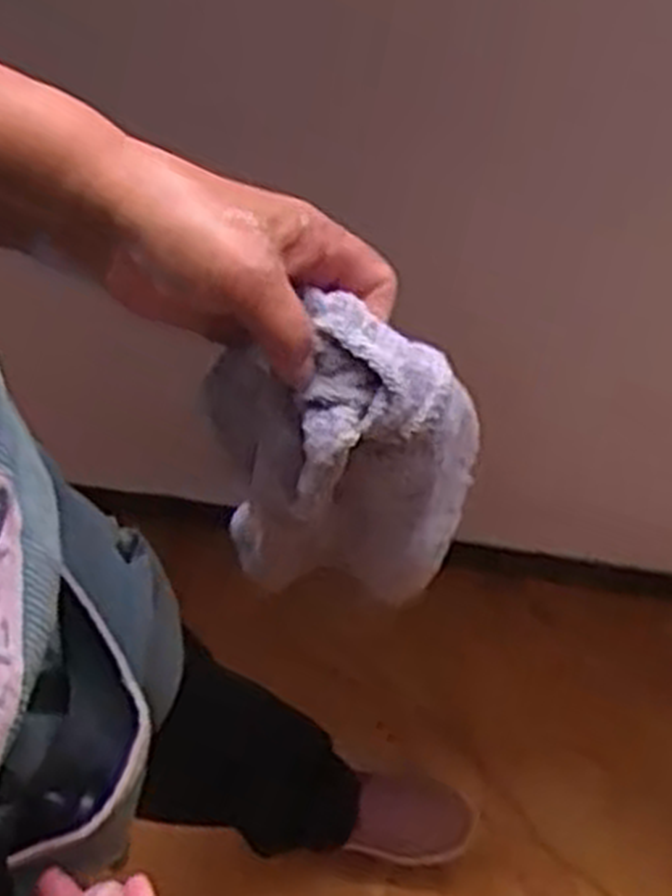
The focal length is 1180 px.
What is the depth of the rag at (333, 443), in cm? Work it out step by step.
Endpoints: (360, 299), (362, 588)
Actual size ≈ 13.1 cm
Apparent size = √((362 - 360)² + (588 - 299)²) = 289 px
Depth = focal length × actual size / apparent size = 1180 × 13.1 / 289 = 53.5 cm
